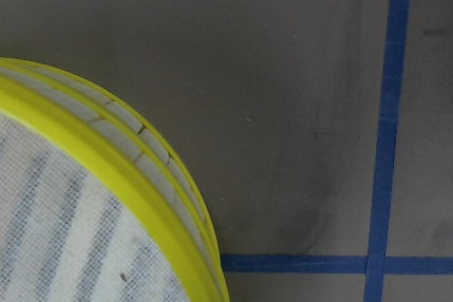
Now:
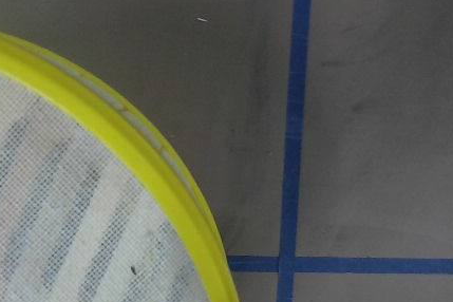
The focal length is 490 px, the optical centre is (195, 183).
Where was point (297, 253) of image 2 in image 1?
[388, 253]
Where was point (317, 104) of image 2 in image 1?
[417, 79]
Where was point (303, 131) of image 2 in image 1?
[400, 112]
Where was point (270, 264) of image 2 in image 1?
[357, 265]
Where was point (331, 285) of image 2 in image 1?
[426, 289]
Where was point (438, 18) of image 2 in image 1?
out of view
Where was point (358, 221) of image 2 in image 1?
out of view
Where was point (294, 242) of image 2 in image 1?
[385, 240]
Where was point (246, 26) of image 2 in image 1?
out of view
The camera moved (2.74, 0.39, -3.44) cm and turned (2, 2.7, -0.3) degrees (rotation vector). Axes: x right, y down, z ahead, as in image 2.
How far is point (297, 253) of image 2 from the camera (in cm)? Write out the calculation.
In image 1: (388, 253)
Lens distortion: small
Without the rotation = (388, 253) rotated by (-2, -2.7, 0.3) degrees = (362, 270)
Shift in x = 362 - 297 = 65 px
Pixels from centre = 362 - 195 = 167 px
Depth = (focal length * move right - pixels from centre * move ahead) / shift = (490 * 2.74 - 167 * (-3.44)) / 65 = (1342.6 - (-574.48)) / 65 = 1917.08 / 65 = 29.5 cm
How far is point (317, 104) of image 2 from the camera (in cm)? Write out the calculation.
In image 1: (417, 79)
Lens distortion: small
Without the rotation = (417, 79) rotated by (-2, -2.7, 0.3) degrees = (389, 100)
Shift in x = 389 - 317 = 72 px
Pixels from centre = 389 - 195 = 194 px
Depth = (focal length * move right - pixels from centre * move ahead) / shift = (490 * 2.74 - 194 * (-3.44)) / 72 = (1342.6 - (-667.36)) / 72 = 2009.96 / 72 = 27.9 cm
